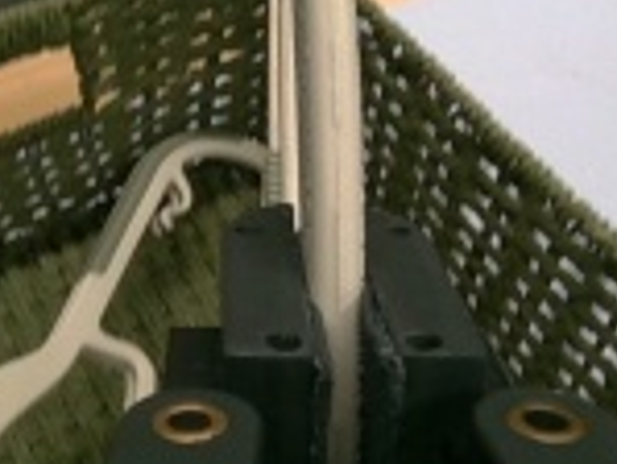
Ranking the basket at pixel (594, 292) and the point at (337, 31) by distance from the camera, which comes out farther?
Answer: The basket at pixel (594, 292)
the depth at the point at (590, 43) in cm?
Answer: 50.9 cm
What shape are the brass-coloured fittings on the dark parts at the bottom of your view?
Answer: They are round rings.
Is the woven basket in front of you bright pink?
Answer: No, it isn't.
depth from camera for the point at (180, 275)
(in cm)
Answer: 36.9 cm
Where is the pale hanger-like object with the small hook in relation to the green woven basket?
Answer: In the basket
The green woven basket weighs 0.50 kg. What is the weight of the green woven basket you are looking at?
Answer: The green woven basket weighs 0.50 kg.
